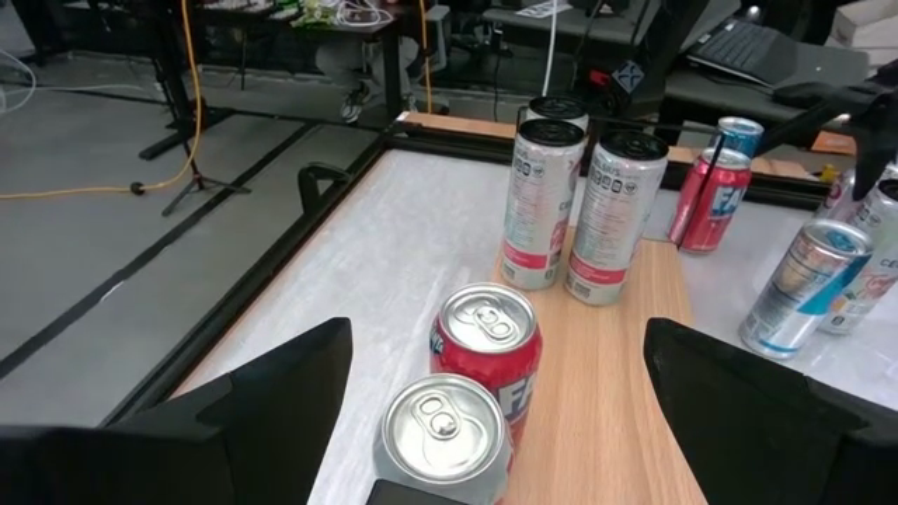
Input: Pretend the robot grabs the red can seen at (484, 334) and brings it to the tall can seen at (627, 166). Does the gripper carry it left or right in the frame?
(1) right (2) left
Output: 1
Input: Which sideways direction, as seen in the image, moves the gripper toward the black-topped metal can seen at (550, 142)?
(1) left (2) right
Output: 2
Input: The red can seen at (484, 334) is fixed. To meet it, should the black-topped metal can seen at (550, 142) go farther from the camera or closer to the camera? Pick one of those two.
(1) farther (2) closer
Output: 2
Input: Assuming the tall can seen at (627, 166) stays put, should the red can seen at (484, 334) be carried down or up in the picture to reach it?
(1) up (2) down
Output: 1
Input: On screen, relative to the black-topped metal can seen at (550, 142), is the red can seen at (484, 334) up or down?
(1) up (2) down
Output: 2
